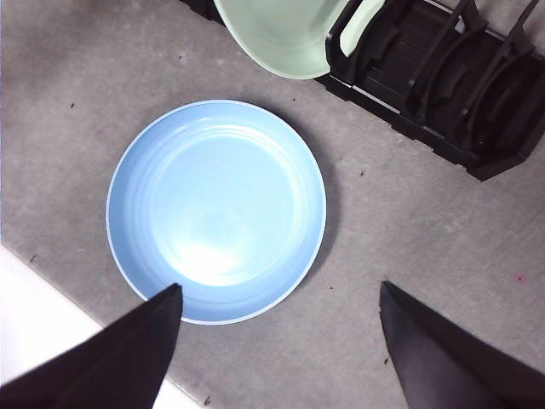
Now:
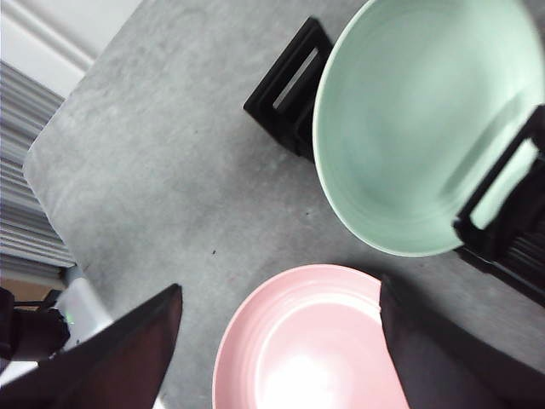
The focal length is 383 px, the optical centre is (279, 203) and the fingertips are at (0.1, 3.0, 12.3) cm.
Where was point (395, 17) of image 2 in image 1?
out of view
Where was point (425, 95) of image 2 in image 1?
out of view
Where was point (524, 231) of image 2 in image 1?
[377, 61]
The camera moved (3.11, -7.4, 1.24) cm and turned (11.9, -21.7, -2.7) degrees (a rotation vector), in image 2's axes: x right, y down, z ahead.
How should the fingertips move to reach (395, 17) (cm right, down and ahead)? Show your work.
Match in image 1: out of view, so can't triangulate
Depth: about 25.3 cm
Right of the camera = (x - centre x) * depth / focal length = (395 - 279) * 25.3 / 383 = 7.7 cm
Down from the camera = (y - centre y) * depth / focal length = (17 - 203) * 25.3 / 383 = -12.3 cm
From the fingertips = (right, down, depth) - fingertips = (7.7, -12.3, 25.3) - (0.1, 3.0, 12.3) = (7.6, -15.3, 13.0) cm
Between the fingers? no
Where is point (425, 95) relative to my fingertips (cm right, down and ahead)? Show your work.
Match in image 1: out of view, so can't triangulate
Depth: about 29.3 cm
Right of the camera = (x - centre x) * depth / focal length = (425 - 279) * 29.3 / 383 = 11.2 cm
Down from the camera = (y - centre y) * depth / focal length = (95 - 203) * 29.3 / 383 = -8.3 cm
From the fingertips = (right, down, depth) - fingertips = (11.2, -8.3, 29.3) - (0.1, 3.0, 12.3) = (11.1, -11.3, 17.0) cm
Between the fingers? no
